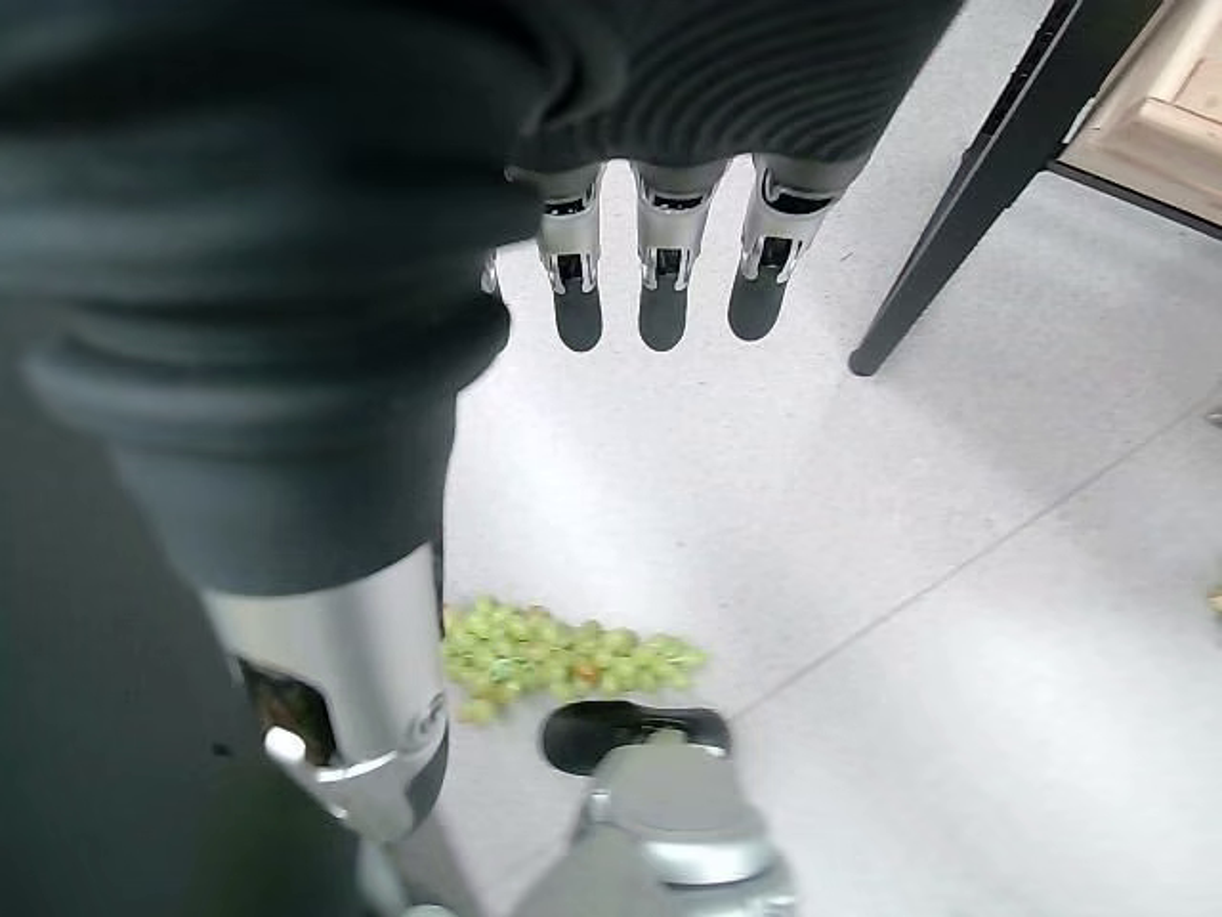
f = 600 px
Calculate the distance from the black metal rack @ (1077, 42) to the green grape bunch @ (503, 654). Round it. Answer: Around 59 cm.
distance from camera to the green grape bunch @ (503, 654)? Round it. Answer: Around 60 cm.
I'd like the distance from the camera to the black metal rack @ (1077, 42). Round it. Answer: Around 28 cm.
